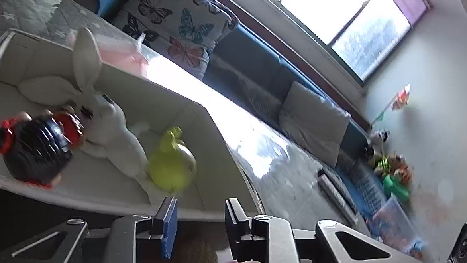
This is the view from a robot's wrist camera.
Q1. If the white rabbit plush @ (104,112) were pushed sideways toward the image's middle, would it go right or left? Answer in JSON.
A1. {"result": "right"}

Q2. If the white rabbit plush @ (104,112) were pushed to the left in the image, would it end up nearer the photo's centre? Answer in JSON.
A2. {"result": "no"}

